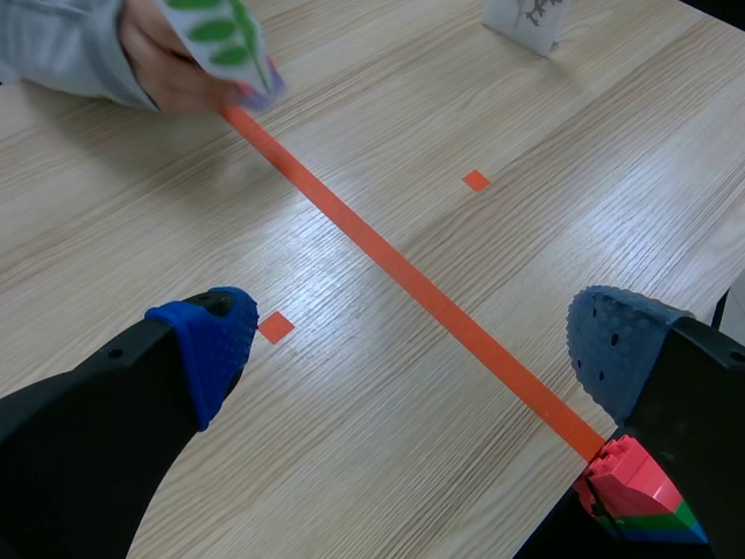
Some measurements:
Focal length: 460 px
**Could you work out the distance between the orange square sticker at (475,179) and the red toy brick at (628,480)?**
Around 0.260 m, point to point.

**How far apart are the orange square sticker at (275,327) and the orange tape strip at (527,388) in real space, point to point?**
It comes to 0.182 m.

